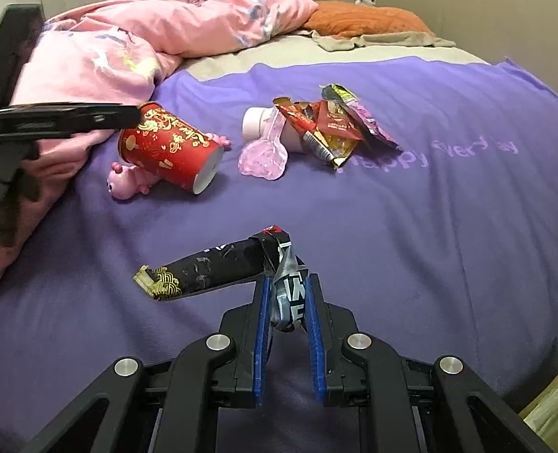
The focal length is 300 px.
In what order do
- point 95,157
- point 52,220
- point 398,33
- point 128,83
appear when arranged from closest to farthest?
point 52,220 < point 95,157 < point 128,83 < point 398,33

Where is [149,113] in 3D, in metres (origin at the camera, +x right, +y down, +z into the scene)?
(-0.116, -0.099, 0.236)

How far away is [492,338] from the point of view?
0.147 meters

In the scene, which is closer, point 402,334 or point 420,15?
point 402,334

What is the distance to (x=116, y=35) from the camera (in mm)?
408

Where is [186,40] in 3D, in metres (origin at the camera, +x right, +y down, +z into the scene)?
(-0.220, -0.433, 0.579)

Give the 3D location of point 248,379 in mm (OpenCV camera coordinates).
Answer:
(-8, 38, 67)

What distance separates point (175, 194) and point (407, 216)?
0.214 metres

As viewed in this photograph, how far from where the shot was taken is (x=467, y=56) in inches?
25.37

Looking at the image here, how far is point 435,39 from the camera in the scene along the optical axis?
0.713 metres

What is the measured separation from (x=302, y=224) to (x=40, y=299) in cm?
23.8

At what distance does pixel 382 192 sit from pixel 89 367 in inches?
10.48

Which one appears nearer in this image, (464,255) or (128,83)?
(464,255)

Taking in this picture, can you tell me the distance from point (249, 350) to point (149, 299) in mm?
135

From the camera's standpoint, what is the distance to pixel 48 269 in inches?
8.44

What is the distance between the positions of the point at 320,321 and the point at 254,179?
0.714ft

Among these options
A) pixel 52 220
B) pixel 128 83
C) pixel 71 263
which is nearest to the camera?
pixel 71 263

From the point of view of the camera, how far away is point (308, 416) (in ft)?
0.433

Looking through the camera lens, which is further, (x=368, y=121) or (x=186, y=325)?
(x=368, y=121)

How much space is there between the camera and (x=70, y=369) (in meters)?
0.152

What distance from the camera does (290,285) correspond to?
4.52 inches

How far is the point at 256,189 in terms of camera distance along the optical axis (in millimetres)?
278

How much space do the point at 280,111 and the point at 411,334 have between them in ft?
0.744
